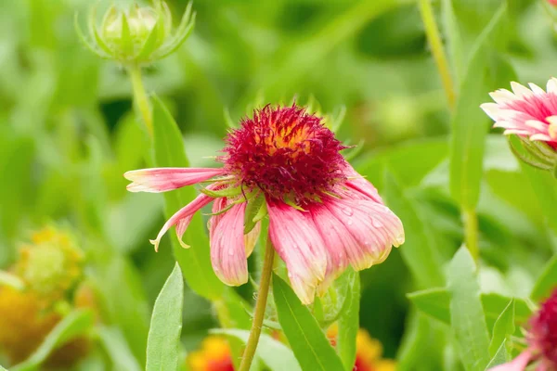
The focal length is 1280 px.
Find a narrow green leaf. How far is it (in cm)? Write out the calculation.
Location: (178, 200)
Endpoints: (154, 96), (206, 297)
Apparent size = sqrt((206 - 154)^2 + (297 - 96)^2) = 208 px
Real size: about 4.7 cm
Distance from the camera = focal length * real size / apparent size = 1280 * 4.7 / 208 = 28.9 cm
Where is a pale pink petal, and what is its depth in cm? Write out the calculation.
Location: (298, 248)
Endpoints: (281, 202), (313, 300)
Apparent size = sqrt((313 - 281)^2 + (300 - 202)^2) = 103 px
Real size: about 1.9 cm
Distance from the camera = focal length * real size / apparent size = 1280 * 1.9 / 103 = 23.6 cm
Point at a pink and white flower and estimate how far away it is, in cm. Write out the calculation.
Location: (289, 198)
Endpoints: (127, 172), (403, 234)
Apparent size = sqrt((403 - 127)^2 + (234 - 172)^2) = 283 px
Real size: about 5.5 cm
Distance from the camera = focal length * real size / apparent size = 1280 * 5.5 / 283 = 24.9 cm
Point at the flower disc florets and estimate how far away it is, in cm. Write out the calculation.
Location: (285, 155)
Endpoints: (226, 141), (343, 169)
Apparent size = sqrt((343 - 226)^2 + (169 - 141)^2) = 120 px
Real size: about 2.4 cm
Distance from the camera = focal length * real size / apparent size = 1280 * 2.4 / 120 = 25.6 cm
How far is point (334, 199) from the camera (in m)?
0.249
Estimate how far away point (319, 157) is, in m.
0.253
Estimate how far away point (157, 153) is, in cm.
28.7
